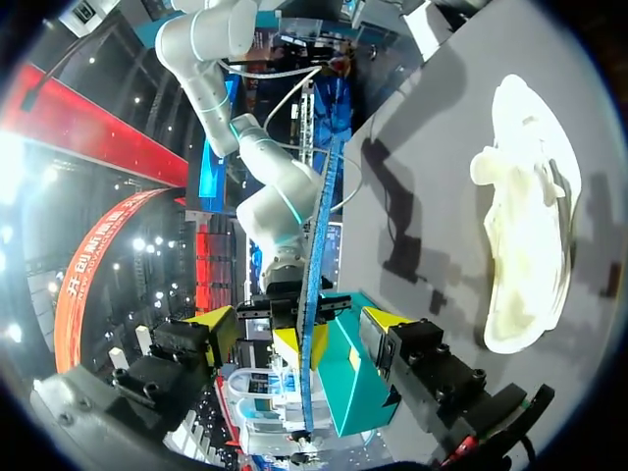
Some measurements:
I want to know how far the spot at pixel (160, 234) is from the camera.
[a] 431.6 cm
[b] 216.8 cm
a
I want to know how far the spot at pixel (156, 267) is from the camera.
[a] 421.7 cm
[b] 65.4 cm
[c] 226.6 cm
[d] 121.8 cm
a
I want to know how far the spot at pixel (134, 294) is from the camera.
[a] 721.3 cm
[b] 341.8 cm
b
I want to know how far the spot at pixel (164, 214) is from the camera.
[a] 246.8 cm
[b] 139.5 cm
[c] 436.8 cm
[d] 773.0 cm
c
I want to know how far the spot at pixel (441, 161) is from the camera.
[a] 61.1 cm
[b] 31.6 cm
b
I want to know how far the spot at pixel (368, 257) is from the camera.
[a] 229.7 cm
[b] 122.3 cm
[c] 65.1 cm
c
